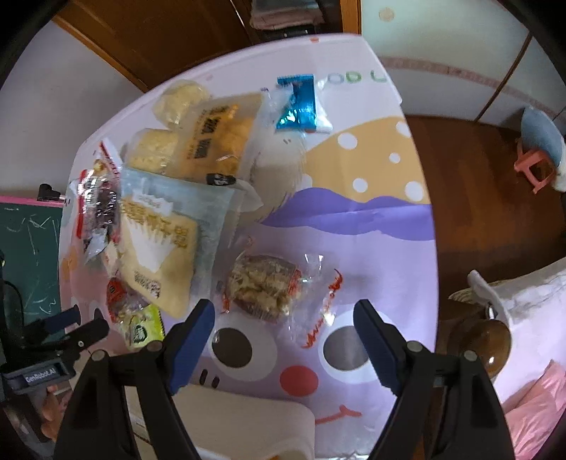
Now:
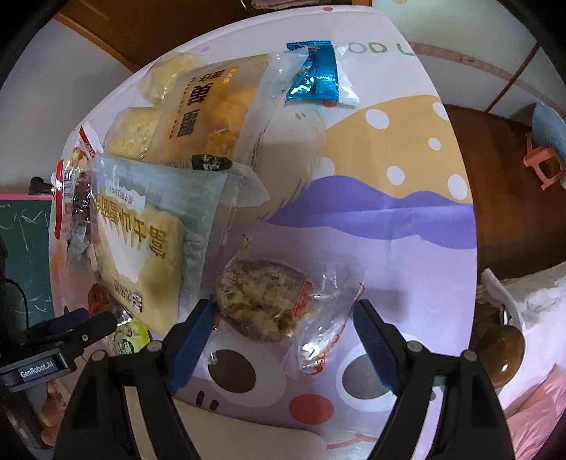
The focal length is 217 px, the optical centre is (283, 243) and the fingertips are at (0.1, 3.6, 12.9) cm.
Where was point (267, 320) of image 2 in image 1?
[268, 298]
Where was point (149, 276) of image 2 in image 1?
[169, 266]
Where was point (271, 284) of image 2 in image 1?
[270, 271]
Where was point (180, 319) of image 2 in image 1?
[189, 308]
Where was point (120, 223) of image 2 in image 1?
[146, 224]
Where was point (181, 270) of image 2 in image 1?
[194, 262]
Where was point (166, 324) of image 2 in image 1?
[179, 308]
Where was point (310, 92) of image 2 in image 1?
[294, 122]
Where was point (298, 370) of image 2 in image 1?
[288, 343]
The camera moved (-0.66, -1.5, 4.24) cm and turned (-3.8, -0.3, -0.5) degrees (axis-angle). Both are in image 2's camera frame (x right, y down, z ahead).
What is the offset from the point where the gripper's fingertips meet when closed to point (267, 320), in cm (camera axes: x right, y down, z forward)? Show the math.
Match in image 1: (268, 298)
Lens distortion: too large to triangulate
Depth ≈ 10.8 cm
Right of the camera ≈ -0.8 cm
Down from the camera ≈ 4.0 cm
From the fingertips = (right, down, depth) - fingertips = (-0.8, 4.0, 10.8) - (0.1, 3.6, 12.9) = (-0.9, 0.4, -2.1) cm
If I closed now, would that point be between the fingertips? yes
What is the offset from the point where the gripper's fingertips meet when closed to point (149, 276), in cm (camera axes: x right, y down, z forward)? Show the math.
Match in image 1: (169, 266)
Lens distortion: too large to triangulate
Depth ≈ 12.0 cm
Right of the camera ≈ -8.7 cm
Down from the camera ≈ 2.1 cm
From the fingertips = (right, down, depth) - fingertips = (-8.7, 2.1, 12.0) - (0.1, 3.6, 12.9) = (-8.8, -1.5, -0.9) cm
If I closed now, would that point be between the fingertips? no
